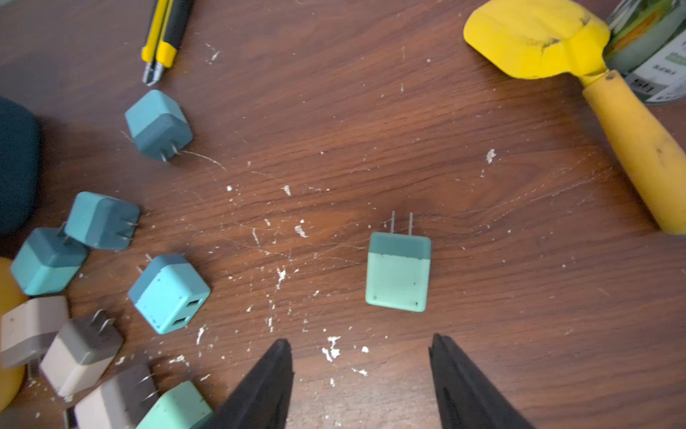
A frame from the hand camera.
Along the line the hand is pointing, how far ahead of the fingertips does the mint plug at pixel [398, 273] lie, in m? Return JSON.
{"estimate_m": 0.068}
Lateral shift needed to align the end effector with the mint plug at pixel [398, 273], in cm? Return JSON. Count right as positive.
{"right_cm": 2.9}
